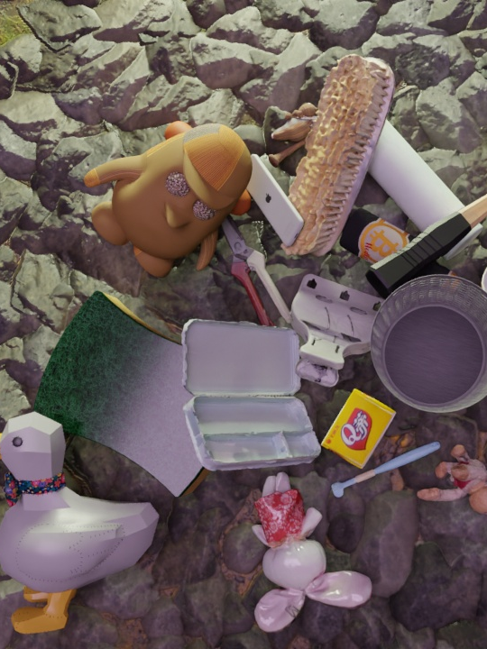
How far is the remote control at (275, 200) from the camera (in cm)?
111.0
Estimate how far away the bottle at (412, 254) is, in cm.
109.9
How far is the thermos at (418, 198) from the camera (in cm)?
110.6
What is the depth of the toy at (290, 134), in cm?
113.9
